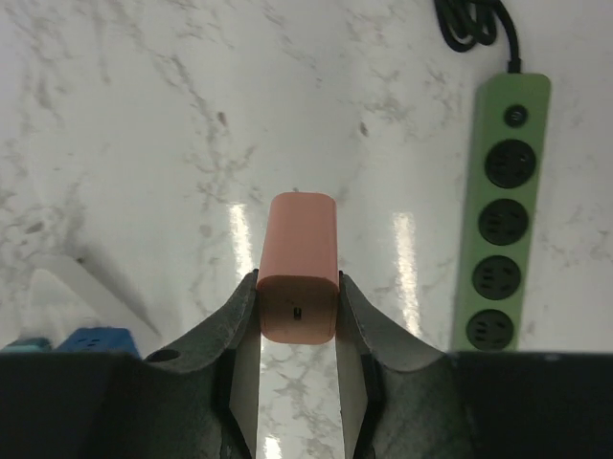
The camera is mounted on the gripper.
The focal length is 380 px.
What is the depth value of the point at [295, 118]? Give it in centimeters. 33.1 centimeters
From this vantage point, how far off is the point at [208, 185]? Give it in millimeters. 354 millimeters
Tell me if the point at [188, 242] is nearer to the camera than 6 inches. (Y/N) N
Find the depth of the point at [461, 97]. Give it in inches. 12.1 inches
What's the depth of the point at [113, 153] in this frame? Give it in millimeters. 365 millimeters
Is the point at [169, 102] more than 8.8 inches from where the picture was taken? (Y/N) Y
